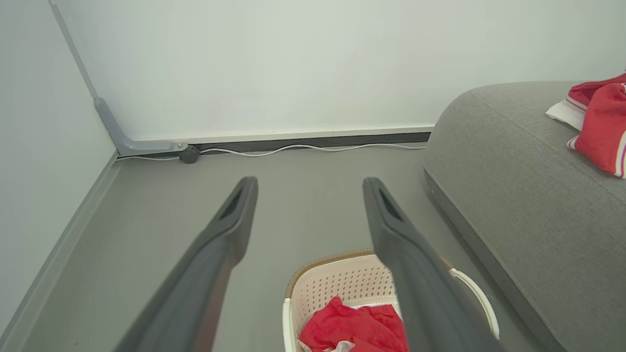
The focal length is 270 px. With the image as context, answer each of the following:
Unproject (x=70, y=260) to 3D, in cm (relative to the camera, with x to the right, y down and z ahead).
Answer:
(-55.4, 19.4, 55.7)

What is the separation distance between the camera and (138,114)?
2.403 ft

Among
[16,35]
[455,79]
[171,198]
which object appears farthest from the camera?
[455,79]

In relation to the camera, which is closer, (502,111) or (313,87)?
(502,111)

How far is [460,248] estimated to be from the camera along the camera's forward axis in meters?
0.651

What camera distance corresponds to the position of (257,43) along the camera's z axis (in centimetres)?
67.4

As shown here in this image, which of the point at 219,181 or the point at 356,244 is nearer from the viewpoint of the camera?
the point at 356,244

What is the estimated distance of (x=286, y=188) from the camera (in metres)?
0.768

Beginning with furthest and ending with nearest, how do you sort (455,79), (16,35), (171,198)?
(455,79) → (171,198) → (16,35)

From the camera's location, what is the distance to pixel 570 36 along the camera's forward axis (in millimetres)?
805

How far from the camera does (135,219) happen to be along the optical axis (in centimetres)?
65.5

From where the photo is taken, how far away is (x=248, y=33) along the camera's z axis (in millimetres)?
654

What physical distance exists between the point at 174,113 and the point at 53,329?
0.572 meters

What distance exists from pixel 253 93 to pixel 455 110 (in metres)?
0.530

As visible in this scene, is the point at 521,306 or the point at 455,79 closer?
the point at 521,306

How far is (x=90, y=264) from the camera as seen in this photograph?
1.819 feet

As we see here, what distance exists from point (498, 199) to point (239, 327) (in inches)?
21.20

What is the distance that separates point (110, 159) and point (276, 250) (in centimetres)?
54.4

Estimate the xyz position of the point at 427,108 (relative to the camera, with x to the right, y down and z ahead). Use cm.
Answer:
(38.8, -22.8, 90.1)

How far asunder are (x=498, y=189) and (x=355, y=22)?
20.49 inches

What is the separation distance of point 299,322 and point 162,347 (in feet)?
1.487

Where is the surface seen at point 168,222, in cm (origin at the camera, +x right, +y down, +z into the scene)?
(-37.0, 12.1, 65.4)

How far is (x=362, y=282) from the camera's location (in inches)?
20.11
